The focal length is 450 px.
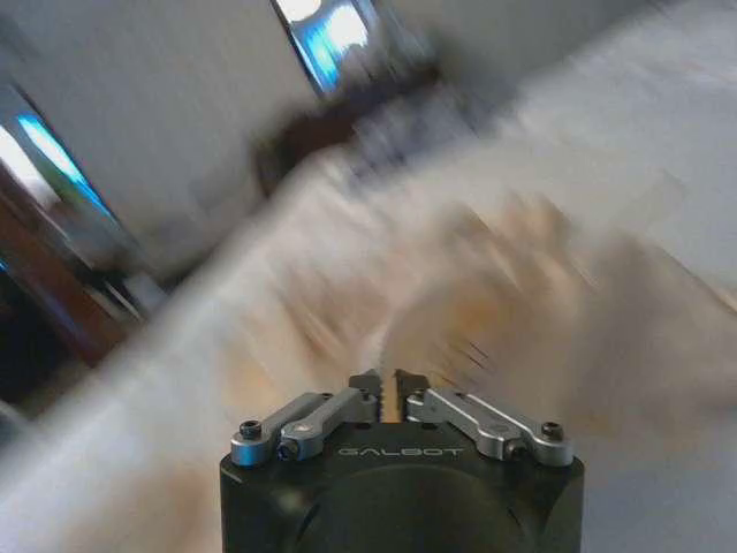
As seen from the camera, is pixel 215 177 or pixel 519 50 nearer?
pixel 519 50

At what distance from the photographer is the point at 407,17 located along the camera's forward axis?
3170 mm

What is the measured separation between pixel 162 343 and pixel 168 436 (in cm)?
30.9

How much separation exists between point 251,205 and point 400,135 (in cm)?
233.0

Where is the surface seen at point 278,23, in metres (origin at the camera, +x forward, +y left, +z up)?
(3.323, 0.630, 1.905)

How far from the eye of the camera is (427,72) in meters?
2.858

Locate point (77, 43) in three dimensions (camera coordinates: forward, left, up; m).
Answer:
(3.618, 2.312, 1.921)

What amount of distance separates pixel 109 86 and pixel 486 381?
4.397m

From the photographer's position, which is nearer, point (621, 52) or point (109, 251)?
point (621, 52)

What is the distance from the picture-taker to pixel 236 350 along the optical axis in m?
0.616

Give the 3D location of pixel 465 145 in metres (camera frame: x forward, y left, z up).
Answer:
(1.062, -0.243, 0.317)

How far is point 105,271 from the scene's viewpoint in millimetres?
3582

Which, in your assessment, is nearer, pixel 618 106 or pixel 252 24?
pixel 618 106

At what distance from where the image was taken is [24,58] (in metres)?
3.743

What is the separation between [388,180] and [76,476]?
833mm

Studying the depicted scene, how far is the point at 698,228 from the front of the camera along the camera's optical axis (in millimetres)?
391

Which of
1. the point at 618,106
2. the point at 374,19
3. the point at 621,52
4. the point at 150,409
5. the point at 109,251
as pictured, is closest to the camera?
the point at 150,409

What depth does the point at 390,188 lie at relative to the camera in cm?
100.3

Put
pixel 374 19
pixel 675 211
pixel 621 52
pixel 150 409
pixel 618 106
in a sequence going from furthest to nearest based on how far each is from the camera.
pixel 374 19 > pixel 621 52 > pixel 618 106 > pixel 150 409 > pixel 675 211

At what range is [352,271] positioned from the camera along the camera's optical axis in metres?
0.687

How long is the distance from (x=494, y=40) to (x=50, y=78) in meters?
3.650

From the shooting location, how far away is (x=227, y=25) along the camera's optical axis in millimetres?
3383

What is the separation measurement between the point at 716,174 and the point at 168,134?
4134 millimetres
